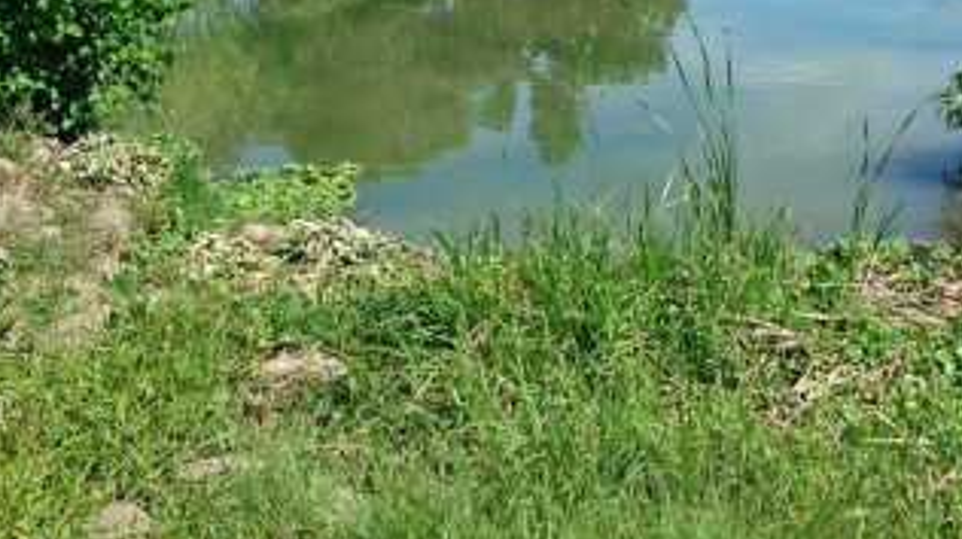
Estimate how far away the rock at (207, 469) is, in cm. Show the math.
Opposite edges: (176, 473), (231, 464)
Physical span ≈ 16.2 cm
Apparent span = sqrt((231 - 176)^2 + (473 - 464)^2) = 56 px
Focal length ≈ 1190 px
Distance from the camera = focal length * physical span / apparent span = 1190 * 16.2 / 56 = 344.2 cm
